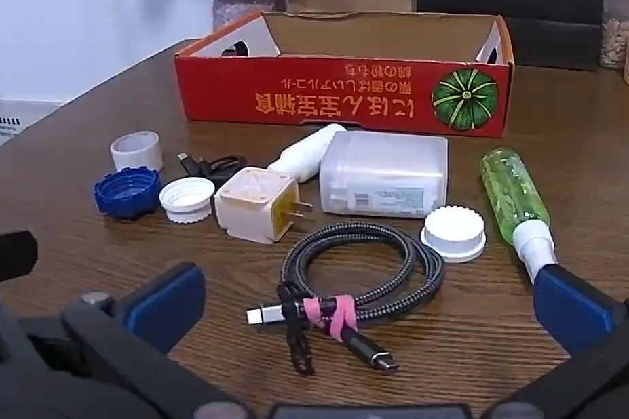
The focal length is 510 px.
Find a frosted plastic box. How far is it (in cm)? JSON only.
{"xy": [371, 174], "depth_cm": 32.5}
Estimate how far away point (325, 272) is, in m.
0.291
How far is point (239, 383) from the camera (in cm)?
21.6
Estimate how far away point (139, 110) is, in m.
0.544
